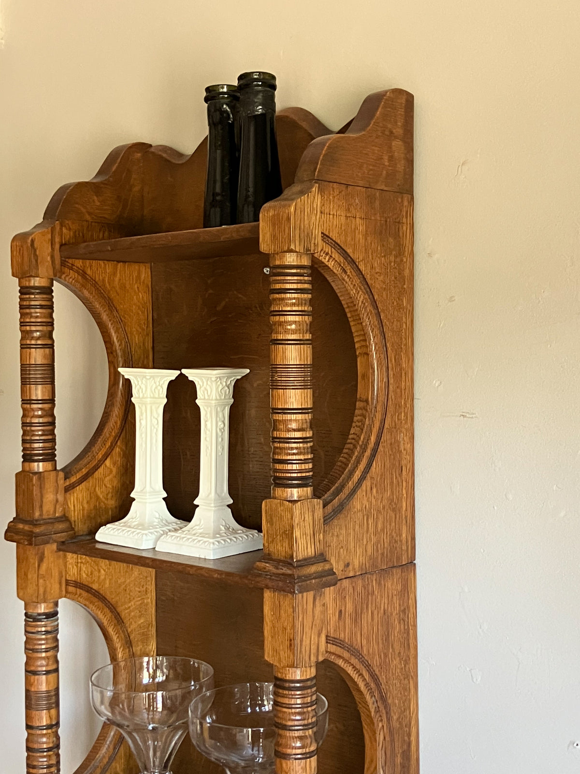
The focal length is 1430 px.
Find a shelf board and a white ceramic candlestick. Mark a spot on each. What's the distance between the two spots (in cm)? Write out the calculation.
Shelf board: at (174, 562), depth ≈ 146.8 cm
White ceramic candlestick: at (213, 475), depth ≈ 153.2 cm
Offset across the image ≈ 9.3 cm
Depth offset = 153.2 − 146.8 = 6.4 cm
Distance = √(offset across the image² + depth offset²) = √(9.3² + 6.4²) = 11.3 cm
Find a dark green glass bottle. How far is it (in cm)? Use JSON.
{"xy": [257, 145], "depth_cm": 145.8}
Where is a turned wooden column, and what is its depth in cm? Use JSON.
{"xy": [291, 375], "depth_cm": 133.7}
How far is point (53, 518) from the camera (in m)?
1.615
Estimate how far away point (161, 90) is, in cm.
173.6
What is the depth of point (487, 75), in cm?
142.9
